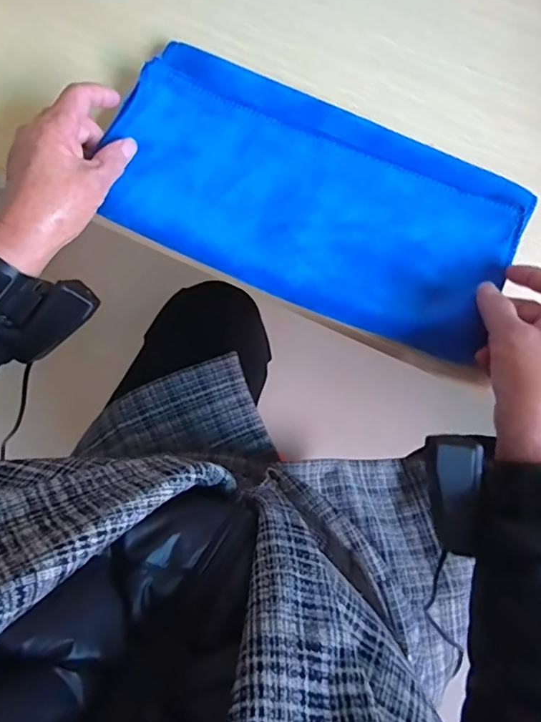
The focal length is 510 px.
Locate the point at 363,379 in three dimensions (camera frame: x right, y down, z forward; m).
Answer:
(0.203, 0.040, 1.107)

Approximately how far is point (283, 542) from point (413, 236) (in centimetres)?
26.9

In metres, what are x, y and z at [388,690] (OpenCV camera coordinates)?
(0.044, 0.122, 0.191)

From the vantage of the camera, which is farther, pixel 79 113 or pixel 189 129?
pixel 189 129

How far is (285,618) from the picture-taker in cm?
18.9

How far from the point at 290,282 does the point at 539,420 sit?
0.19 metres

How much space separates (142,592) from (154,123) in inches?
14.11

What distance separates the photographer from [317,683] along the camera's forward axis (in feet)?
0.58

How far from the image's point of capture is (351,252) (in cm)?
38.8

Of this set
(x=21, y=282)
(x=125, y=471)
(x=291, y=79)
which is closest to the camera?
(x=125, y=471)

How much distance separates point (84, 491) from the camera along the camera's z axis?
0.711ft

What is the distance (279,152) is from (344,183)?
0.06 meters

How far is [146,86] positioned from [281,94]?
4.44 inches

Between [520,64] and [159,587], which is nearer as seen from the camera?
[159,587]

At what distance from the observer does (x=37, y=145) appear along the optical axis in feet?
1.11

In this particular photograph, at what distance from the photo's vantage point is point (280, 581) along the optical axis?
0.662ft

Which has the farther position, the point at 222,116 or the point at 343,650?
the point at 222,116

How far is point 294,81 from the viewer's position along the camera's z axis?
446 mm

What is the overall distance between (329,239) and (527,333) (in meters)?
0.16

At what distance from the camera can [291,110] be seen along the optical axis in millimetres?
421

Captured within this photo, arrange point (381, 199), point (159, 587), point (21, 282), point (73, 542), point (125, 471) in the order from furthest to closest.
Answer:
1. point (381, 199)
2. point (21, 282)
3. point (125, 471)
4. point (159, 587)
5. point (73, 542)

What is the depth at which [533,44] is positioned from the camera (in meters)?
0.45

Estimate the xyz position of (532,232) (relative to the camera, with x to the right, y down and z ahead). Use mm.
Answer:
(216, -106, 416)
